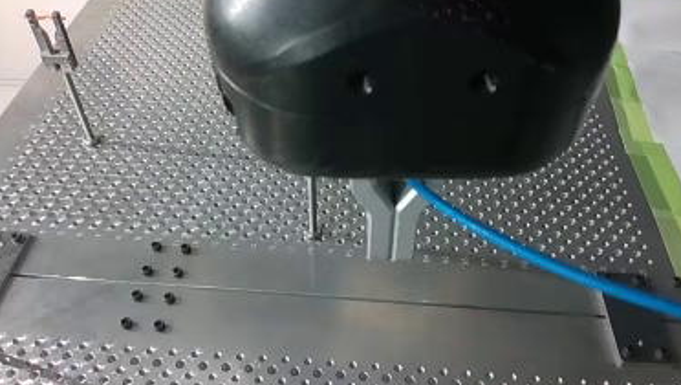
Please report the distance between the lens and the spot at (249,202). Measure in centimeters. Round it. 62 centimeters
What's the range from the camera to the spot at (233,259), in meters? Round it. 0.57 meters
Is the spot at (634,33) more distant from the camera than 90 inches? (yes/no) no
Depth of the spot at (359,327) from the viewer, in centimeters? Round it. 51 centimeters
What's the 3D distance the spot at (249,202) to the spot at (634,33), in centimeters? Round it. 69 centimeters
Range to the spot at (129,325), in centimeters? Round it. 51 centimeters
